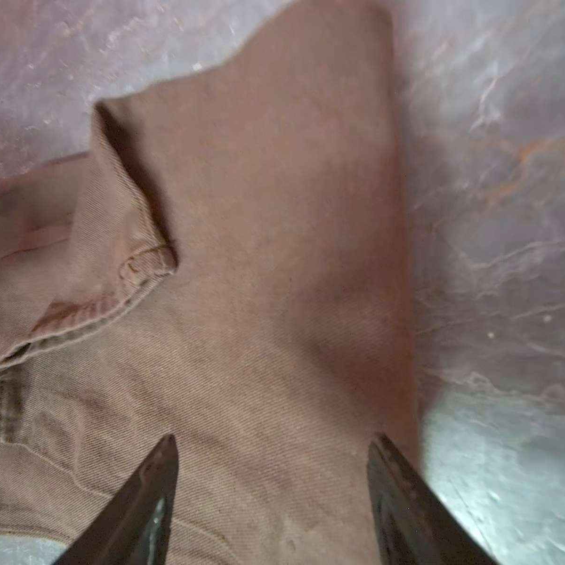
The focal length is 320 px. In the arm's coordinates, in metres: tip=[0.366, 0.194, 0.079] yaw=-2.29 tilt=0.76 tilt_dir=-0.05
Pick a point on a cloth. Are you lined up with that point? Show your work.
Cloth: at (178, 277)
Going straight down, the gripper lands at: (320, 413)
Offset right in the picture ≈ -0.072 m
Offset up in the picture ≈ 0.057 m
Picture right, in the arm's axes = (cos(yaw), sin(yaw)) = (cos(-2.29), sin(-2.29)) = (-0.659, -0.752)
Picture up, in the arm's axes = (-sin(yaw), cos(yaw)) = (0.752, -0.659)
Move = offset right × picture right + offset up × picture up = -0.072 × (-0.659, -0.752) + 0.057 × (0.752, -0.659) = (0.090, 0.017) m
Goal = tip + move = (0.366, 0.194) + (0.090, 0.017) = (0.456, 0.211) m
Length of the move = √(0.090² + 0.017²) = 0.092 m
Lined up (within 0.02 m)? 0.092 ≥ 0.02, so no
